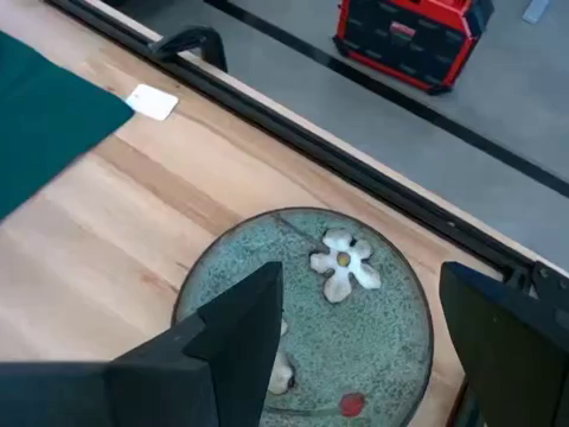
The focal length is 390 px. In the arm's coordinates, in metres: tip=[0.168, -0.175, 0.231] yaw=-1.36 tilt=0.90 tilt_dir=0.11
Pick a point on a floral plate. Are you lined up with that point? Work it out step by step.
Floral plate: at (307, 295)
Spot straight below the gripper: (303, 381)
Gap right in the image ≈ 0.001 m
Gap up in the image ≈ 0.069 m
Image right, in the arm's axes = (cos(yaw), sin(yaw)) = (cos(-1.36), sin(-1.36)) = (0.209, -0.978)
Image up, in the arm's axes = (-sin(yaw), cos(yaw)) = (0.978, 0.209)
Move = gap right · image right + gap up · image up = 0.001 · (0.209, -0.978) + 0.069 · (0.978, 0.209) = (0.068, 0.013) m
Goal = tip + move = (0.168, -0.175) + (0.068, 0.013) = (0.236, -0.162) m
Distance to move = √(0.068² + 0.013²) = 0.069 m
Lined up (within 0.02 m)? 0.069 ≥ 0.02, so no
